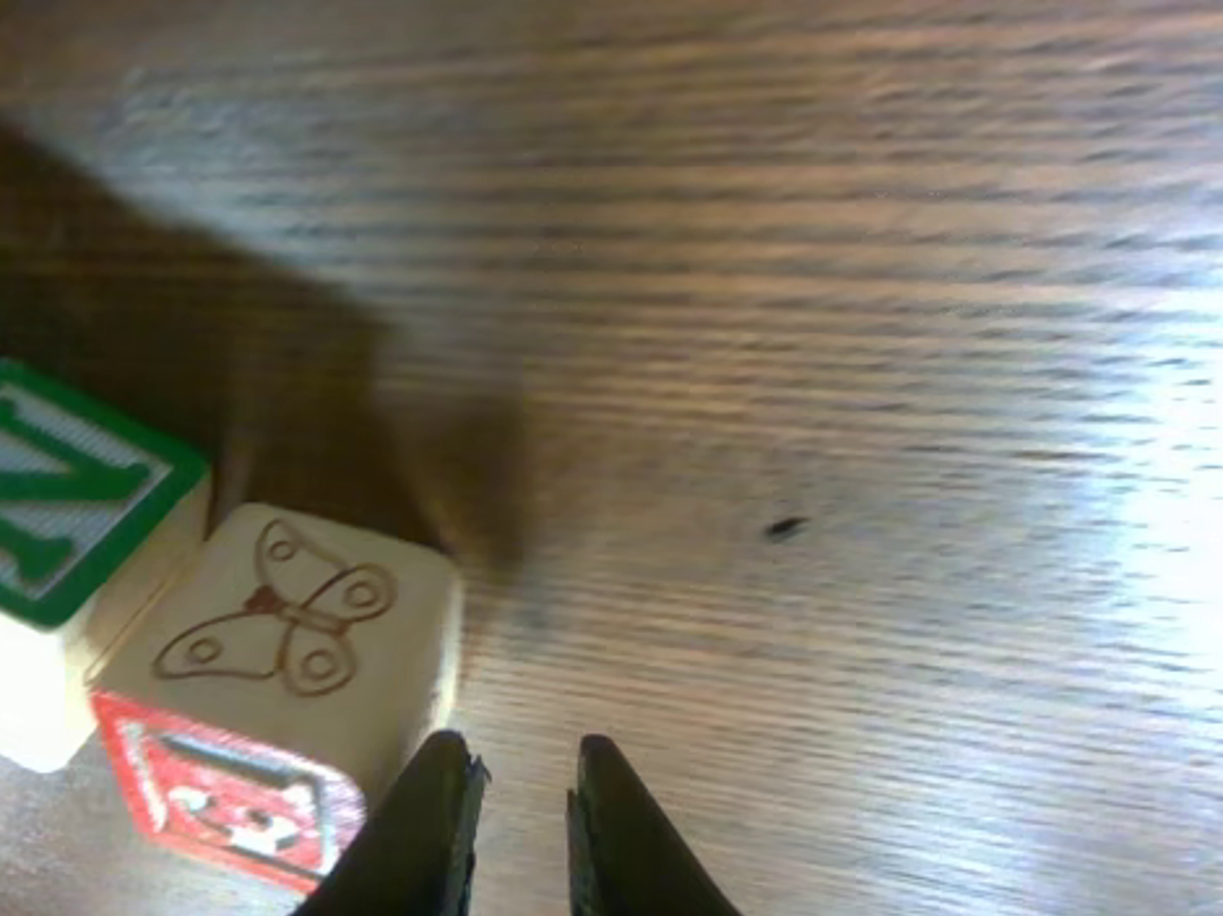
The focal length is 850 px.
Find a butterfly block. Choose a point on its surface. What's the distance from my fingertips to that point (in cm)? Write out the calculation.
Where the fingertips would meet: at (513, 776), depth: about 9.5 cm
Butterfly block: at (271, 690), depth: about 8.4 cm
Forward = object depth - fingertip depth = 8.4 - 9.5 = -1.1 cm
Right of the fingertips: about -2.4 cm
Down from the fingertips: about -1.3 cm
Total distance = sqrt(forward^2 + right^2 + down^2) = sqrt((-1.1)^2 + (-2.4)^2 + (-1.3)^2) = 2.9 cm
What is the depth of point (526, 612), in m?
0.103
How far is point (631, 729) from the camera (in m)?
0.111
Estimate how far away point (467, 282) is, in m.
0.079
